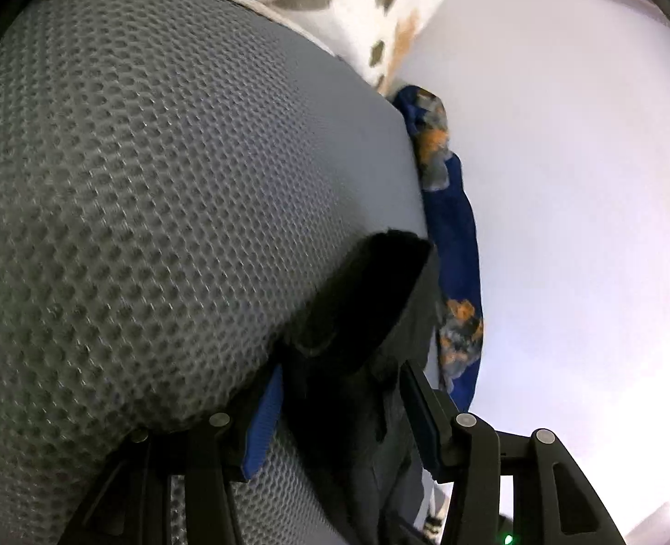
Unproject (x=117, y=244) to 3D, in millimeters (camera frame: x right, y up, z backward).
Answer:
(-62, 9, -63)

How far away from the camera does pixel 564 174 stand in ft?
1.583

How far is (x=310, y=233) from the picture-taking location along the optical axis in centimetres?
16.5

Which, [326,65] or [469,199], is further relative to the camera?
[469,199]

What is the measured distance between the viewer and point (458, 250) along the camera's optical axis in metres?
0.560

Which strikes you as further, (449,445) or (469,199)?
(469,199)

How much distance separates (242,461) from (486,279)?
0.723 m

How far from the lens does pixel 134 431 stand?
60 millimetres

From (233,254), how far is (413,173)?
0.464 metres

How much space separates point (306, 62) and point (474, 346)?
698mm

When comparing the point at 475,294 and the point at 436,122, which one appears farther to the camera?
the point at 475,294

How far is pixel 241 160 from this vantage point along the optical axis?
0.115 meters

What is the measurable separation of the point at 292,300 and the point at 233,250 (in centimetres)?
4.6

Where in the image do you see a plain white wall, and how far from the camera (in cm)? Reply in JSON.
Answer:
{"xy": [569, 209], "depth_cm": 50.6}

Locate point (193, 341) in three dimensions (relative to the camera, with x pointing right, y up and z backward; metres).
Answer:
(-0.049, -0.023, -0.087)

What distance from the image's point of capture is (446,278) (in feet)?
1.944

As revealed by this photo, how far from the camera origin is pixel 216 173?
0.101 metres

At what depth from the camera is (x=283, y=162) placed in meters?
0.144
